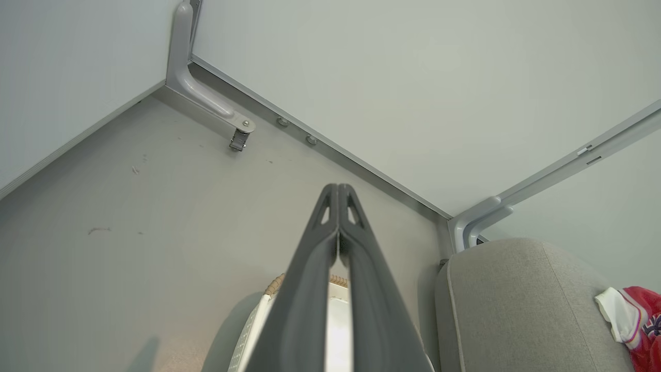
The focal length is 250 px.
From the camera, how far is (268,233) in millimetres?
585

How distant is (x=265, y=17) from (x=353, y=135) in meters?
0.365

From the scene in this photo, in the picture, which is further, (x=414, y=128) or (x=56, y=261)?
(x=414, y=128)

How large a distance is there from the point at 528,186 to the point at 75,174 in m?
1.127

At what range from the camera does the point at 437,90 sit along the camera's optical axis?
2.013ft

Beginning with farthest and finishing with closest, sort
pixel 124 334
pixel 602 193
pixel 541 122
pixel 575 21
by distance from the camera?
pixel 602 193
pixel 541 122
pixel 575 21
pixel 124 334

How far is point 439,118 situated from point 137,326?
2.537 ft

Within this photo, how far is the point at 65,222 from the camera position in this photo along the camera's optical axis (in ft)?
1.283

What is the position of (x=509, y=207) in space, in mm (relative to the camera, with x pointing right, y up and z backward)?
(594, -37, -819)

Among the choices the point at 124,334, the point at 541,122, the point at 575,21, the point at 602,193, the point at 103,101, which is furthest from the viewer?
the point at 602,193

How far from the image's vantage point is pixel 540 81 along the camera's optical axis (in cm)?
55.6

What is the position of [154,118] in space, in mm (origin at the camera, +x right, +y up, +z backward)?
(-426, 189, -589)

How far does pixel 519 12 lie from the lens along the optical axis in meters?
0.476

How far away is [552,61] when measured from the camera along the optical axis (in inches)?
20.53

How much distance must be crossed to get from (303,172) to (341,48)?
344mm

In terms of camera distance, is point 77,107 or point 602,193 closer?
point 77,107

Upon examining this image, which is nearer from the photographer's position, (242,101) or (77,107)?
(77,107)

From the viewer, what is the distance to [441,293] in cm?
65.9

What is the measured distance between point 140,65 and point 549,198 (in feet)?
3.695

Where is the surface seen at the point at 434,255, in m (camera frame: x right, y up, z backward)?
(0.362, -0.205, -0.875)

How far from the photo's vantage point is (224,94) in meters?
0.756

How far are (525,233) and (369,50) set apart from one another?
0.848m

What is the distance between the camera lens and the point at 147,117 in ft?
1.905
